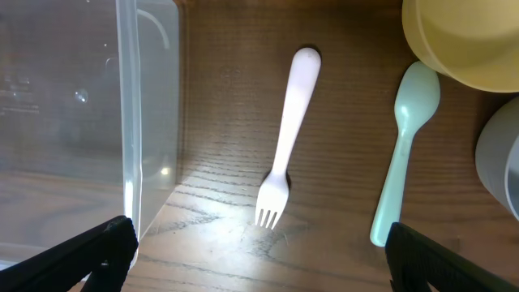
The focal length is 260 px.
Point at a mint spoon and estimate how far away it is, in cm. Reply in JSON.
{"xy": [405, 146], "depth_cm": 21.3}
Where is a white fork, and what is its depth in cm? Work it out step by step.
Position in the image: (283, 139)
Edge pixels: (265, 227), (310, 48)
Size in pixels = sqrt((310 - 265)^2 + (227 - 48)^2) = 185 px
True size: about 15.8 cm
Depth = focal length * true size / size in pixels = 260 * 15.8 / 185 = 22.2 cm
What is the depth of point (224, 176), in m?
0.234
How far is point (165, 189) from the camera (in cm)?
24.0
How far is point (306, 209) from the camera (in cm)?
23.6
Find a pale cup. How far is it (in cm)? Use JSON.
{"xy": [505, 162], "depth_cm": 17.1}
